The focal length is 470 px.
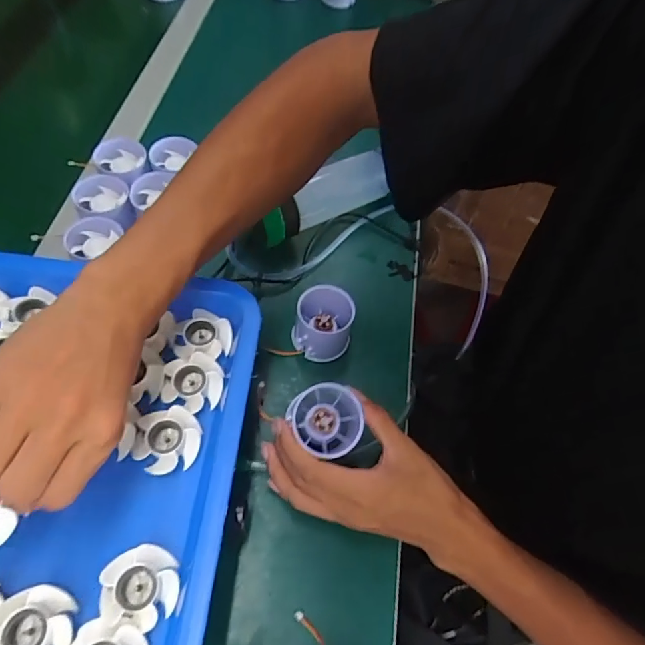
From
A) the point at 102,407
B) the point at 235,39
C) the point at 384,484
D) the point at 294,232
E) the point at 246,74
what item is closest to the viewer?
the point at 102,407

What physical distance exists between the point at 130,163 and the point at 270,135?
24.3cm

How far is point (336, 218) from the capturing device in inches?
20.83

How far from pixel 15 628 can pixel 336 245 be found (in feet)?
1.335

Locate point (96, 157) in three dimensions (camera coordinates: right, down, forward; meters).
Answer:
(-0.239, -0.175, 0.498)

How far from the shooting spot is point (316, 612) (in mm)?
346

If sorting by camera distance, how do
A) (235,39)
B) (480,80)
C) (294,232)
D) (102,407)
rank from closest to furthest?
(102,407)
(480,80)
(294,232)
(235,39)

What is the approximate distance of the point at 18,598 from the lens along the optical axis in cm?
26.9

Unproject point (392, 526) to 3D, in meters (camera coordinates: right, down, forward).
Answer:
(0.050, 0.147, 0.338)

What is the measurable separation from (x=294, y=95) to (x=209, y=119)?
0.802m

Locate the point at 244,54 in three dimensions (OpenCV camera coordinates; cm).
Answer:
(-14.6, -50.0, 87.7)

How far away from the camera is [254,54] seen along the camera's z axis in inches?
34.82

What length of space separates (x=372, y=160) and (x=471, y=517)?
373 mm

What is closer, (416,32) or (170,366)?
(416,32)

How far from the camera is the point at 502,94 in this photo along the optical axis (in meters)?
0.268

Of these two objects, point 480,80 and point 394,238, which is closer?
point 480,80

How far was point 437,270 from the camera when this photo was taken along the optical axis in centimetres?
83.2

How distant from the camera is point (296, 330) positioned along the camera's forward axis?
17.11 inches

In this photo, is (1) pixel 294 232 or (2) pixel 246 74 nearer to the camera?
(1) pixel 294 232

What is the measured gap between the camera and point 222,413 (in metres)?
0.342

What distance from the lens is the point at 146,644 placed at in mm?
265

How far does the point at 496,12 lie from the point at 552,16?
34 millimetres

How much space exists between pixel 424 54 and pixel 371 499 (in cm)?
29.2
